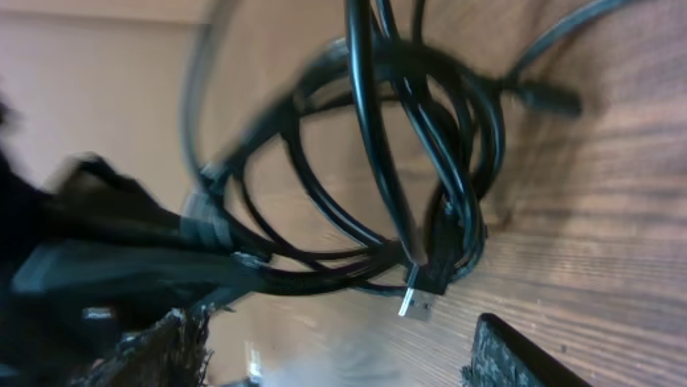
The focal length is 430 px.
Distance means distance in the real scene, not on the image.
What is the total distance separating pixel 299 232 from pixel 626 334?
38.4 centimetres

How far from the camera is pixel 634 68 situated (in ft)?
0.497

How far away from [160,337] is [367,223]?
0.285 m

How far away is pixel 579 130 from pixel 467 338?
0.140 meters

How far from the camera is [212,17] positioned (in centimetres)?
86.8

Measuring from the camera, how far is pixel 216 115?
924mm

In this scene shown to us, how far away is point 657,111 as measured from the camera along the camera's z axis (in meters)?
0.147

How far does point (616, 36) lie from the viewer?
0.156m

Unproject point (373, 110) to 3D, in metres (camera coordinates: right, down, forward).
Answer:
(0.008, -0.022, 0.113)

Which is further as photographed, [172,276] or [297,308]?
[297,308]

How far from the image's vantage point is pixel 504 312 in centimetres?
22.7

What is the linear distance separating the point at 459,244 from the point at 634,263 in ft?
0.212

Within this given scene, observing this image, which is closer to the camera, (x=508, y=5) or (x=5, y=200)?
(x=5, y=200)

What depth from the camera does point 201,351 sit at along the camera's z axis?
0.303ft

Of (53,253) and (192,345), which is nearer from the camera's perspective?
(192,345)

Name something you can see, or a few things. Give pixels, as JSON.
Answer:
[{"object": "cables", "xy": [380, 165]}, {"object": "silver USB plug", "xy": [416, 300]}]

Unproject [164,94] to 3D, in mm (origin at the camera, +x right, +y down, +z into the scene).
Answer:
(-369, -204, 875)

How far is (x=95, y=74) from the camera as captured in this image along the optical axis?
0.815 metres
